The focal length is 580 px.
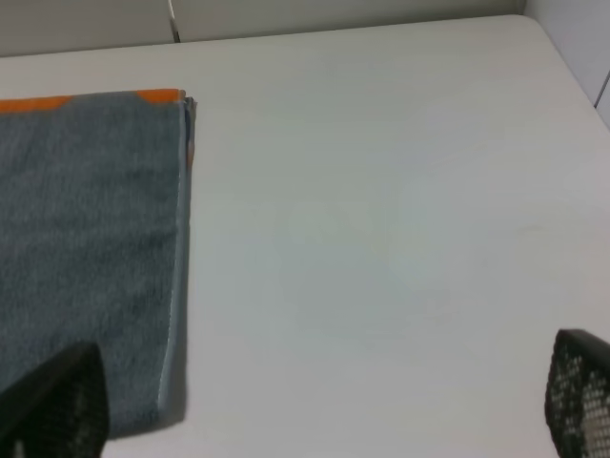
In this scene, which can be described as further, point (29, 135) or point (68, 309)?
point (29, 135)

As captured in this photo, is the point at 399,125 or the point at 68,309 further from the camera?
the point at 399,125

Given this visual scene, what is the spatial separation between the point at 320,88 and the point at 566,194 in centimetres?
25.7

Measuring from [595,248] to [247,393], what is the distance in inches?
11.33

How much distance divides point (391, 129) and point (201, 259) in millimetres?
223

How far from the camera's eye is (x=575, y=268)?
0.444 m

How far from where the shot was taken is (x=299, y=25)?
66.2 cm

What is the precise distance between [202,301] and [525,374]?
0.232 metres

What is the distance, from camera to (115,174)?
0.514m

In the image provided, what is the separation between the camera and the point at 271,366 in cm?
39.9

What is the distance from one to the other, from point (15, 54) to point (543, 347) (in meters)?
0.607

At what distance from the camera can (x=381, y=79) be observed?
60.3 cm

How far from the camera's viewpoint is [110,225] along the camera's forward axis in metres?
0.476

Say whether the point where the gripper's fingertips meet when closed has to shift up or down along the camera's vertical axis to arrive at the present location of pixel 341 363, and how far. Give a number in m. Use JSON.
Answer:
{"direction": "down", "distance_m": 0.062}

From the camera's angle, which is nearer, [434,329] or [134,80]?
[434,329]

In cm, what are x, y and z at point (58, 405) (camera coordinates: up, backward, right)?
(-3.2, -10.7, -4.5)

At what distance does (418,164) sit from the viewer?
0.521m

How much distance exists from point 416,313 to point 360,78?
28.5cm

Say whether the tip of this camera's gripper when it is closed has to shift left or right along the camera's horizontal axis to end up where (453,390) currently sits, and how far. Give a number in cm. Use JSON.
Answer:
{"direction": "right", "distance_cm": 9.3}

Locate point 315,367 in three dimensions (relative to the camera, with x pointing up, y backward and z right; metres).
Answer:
(-0.094, -0.397, 0.006)

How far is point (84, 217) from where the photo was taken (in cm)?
48.2

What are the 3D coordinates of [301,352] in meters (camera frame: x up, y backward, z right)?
(-0.086, -0.405, -0.004)

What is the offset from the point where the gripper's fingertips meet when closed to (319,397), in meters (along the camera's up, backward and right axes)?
(-0.081, -0.264, 0.006)

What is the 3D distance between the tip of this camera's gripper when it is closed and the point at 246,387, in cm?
28.3

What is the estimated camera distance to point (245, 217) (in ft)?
1.598
